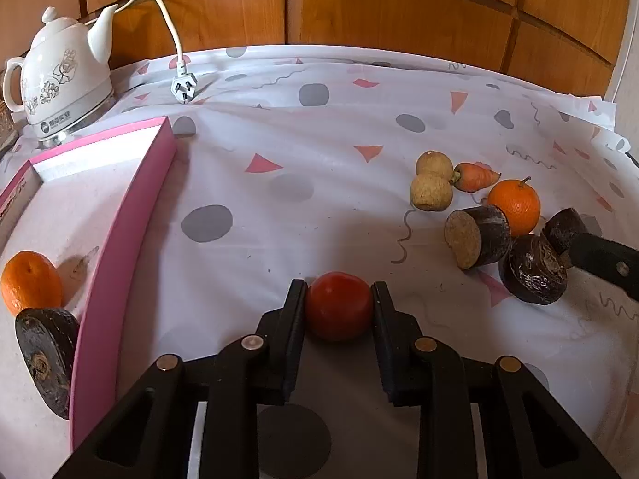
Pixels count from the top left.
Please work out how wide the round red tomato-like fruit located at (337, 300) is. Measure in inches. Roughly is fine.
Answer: about 1 inch
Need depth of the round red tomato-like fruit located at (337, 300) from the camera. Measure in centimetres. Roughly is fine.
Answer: about 10 centimetres
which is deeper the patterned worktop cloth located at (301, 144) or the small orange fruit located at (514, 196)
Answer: the patterned worktop cloth
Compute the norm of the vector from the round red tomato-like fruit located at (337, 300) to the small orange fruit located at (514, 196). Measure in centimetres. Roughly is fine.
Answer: about 13 centimetres
